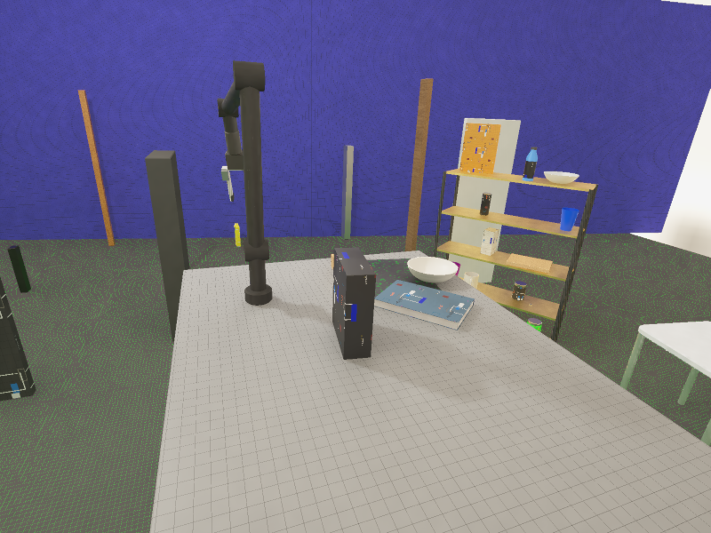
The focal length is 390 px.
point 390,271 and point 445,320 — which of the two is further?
point 390,271

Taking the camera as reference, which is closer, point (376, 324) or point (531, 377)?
point (531, 377)

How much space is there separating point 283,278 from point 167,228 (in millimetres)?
1182

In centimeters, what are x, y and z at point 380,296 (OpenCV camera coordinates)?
(6.9, 8.1, 106.5)

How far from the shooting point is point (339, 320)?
85.0cm

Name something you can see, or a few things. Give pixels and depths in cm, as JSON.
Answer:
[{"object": "book", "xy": [425, 304], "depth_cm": 103.1}, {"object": "box", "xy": [353, 302], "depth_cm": 77.6}, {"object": "bowl", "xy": [432, 268], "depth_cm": 129.7}]

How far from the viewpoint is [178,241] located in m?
2.108

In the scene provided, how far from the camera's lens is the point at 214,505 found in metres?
0.512

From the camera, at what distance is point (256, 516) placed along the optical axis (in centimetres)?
50.0

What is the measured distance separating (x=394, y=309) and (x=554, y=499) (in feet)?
1.834

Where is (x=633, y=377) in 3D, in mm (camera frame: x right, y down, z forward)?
(1531, 615, 2159)

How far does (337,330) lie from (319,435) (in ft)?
0.967

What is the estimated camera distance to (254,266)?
100.5 cm

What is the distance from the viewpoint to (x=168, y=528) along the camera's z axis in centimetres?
48.1

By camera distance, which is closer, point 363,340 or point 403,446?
point 403,446

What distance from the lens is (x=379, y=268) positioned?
1.312 metres

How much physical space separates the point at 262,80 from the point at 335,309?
514 millimetres

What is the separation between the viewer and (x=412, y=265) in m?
1.280
